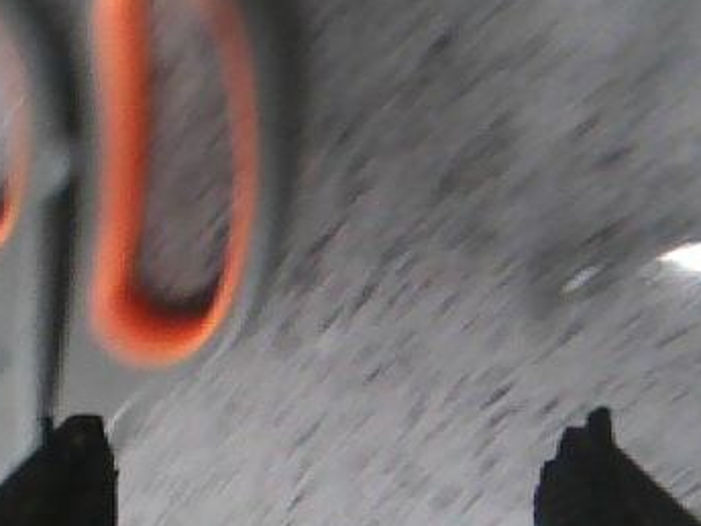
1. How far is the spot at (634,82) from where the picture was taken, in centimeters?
The z-distance from the camera to the spot at (634,82) is 14.7 cm.
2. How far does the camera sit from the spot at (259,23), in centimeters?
From the viewpoint of this photo, the spot at (259,23) is 14.8 cm away.
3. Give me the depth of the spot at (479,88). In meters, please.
The camera sees the spot at (479,88) at a depth of 0.152 m.
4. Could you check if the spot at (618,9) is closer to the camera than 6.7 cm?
No
